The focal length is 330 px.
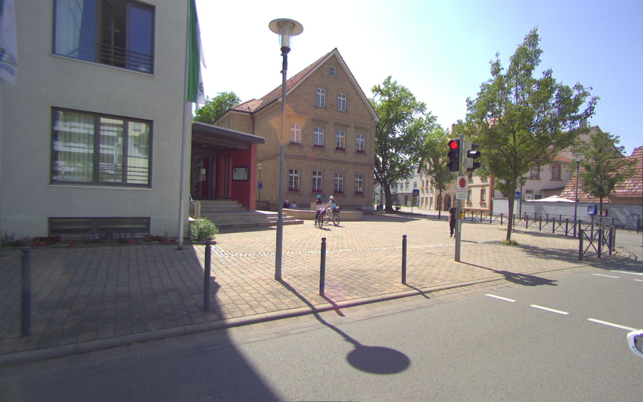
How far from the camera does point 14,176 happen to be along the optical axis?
8.24 metres

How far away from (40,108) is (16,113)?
486 millimetres

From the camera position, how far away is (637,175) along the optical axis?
1222 inches

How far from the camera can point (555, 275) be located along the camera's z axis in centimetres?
726

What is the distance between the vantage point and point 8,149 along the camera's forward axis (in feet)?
26.8

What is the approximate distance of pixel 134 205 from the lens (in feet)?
31.6

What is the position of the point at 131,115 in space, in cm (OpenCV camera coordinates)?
(-557, -246, 954)

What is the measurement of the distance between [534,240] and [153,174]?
1498cm

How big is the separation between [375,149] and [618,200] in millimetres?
24640

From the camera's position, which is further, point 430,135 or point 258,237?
point 430,135

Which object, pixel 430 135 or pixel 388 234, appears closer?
pixel 388 234

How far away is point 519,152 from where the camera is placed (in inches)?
490

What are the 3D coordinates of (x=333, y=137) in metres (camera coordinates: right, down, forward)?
(0.97, -6.28, 32.78)

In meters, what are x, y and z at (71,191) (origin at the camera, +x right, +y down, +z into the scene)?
(-6.77, -0.30, 8.85)

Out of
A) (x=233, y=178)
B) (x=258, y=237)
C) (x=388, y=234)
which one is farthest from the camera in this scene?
(x=233, y=178)

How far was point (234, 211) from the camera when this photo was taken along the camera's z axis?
14.6 m

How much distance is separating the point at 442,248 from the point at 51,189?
37.1 ft

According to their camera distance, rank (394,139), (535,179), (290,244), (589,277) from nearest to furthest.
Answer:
(589,277)
(290,244)
(394,139)
(535,179)

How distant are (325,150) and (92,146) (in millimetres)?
24330

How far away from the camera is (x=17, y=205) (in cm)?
828

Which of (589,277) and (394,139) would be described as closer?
(589,277)

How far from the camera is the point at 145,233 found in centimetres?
912

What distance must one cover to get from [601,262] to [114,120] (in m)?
14.8
